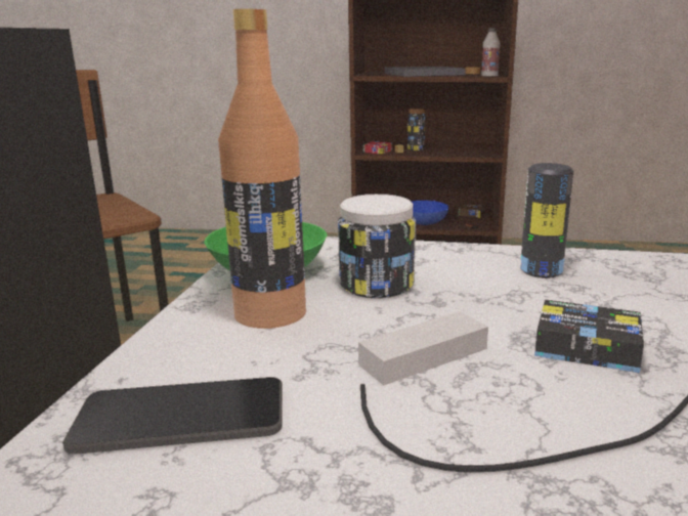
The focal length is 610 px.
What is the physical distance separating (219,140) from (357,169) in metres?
1.680

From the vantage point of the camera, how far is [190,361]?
22.23 inches

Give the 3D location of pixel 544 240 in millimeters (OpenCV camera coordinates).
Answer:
(239, -21, 711)

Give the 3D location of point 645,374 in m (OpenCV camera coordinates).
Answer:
(0.265, 0.102, 0.517)

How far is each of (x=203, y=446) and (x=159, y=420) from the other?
44 millimetres

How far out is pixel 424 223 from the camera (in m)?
2.241

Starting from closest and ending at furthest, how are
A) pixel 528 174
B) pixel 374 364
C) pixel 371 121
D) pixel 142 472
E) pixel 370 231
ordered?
pixel 142 472, pixel 374 364, pixel 370 231, pixel 528 174, pixel 371 121

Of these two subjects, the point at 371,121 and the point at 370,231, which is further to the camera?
the point at 371,121

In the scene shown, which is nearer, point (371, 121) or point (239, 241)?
point (239, 241)

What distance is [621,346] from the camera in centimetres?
51.7

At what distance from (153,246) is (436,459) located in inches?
59.48

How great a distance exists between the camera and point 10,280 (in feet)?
2.655

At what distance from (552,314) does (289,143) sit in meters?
0.297

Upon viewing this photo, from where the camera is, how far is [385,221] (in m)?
0.655

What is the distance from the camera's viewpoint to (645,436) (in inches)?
16.94

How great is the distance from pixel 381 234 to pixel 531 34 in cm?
238.7

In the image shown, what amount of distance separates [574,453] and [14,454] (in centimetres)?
39.5

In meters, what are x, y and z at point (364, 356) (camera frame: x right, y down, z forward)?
(0.019, 0.087, 0.535)

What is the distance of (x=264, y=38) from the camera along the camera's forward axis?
1.832ft

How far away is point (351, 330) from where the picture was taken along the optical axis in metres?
0.615

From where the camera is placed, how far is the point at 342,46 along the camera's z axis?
282.6 centimetres

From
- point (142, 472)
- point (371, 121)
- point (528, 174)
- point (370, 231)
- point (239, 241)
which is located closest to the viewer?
point (142, 472)

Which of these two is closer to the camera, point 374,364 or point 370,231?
point 374,364
